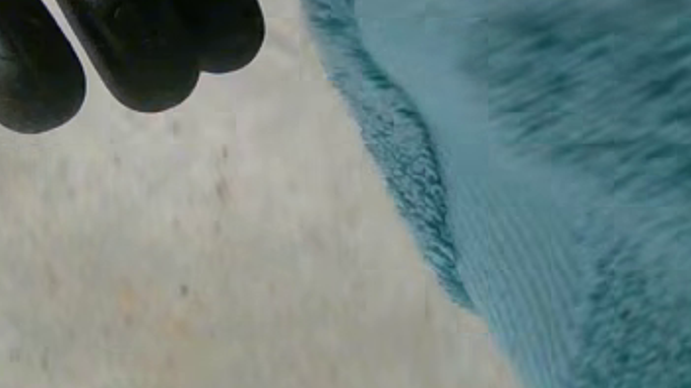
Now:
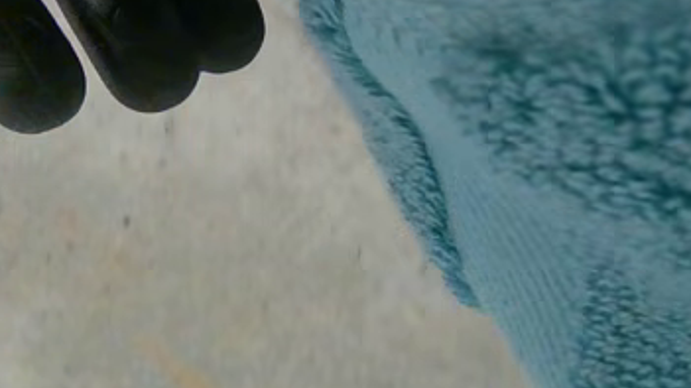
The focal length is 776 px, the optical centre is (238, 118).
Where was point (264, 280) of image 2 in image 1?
[331, 343]
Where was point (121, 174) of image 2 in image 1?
[175, 240]
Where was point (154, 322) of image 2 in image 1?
out of view
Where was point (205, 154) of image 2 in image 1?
[260, 215]
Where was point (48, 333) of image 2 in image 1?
out of view
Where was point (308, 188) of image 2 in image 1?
[368, 243]
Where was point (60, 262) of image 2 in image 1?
[118, 336]
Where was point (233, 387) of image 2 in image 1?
out of view
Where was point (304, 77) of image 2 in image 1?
[355, 129]
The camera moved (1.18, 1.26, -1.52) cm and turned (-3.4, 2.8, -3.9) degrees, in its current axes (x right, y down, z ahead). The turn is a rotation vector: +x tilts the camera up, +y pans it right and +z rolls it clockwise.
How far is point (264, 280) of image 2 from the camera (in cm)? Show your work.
Match in image 1: (331, 343)
Lens distortion: small
Corrected for the turn = (331, 343) rotated by (3.4, -2.8, 3.9) degrees = (278, 297)
Shift in y = 297 - 280 = 17 px
Pixels from centre = 297 - 118 = 179 px
Depth = (focal length * move down - pixels from centre * move ahead) / shift = (776 * 1.26 - 179 * (-1.52)) / 17 = (977.76 - (-272.08)) / 17 = 1249.84 / 17 = 73.5 cm
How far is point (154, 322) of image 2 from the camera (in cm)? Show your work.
Match in image 1: out of view, so can't triangulate
Depth by eye ≈ 73.1 cm
